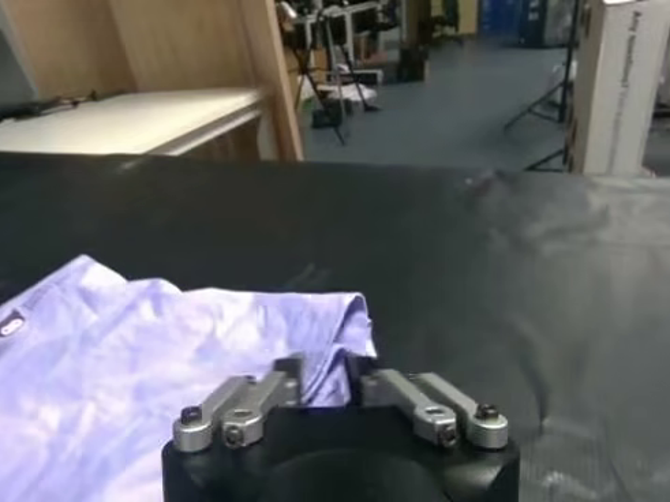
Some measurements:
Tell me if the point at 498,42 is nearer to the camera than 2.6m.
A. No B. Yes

A. No

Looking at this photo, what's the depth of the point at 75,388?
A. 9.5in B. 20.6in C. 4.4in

A. 9.5in

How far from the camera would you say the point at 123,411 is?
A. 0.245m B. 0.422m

A. 0.245m

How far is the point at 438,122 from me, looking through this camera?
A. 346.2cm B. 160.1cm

A. 346.2cm

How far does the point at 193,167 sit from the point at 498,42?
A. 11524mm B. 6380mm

B. 6380mm

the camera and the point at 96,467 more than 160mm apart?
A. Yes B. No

A. Yes

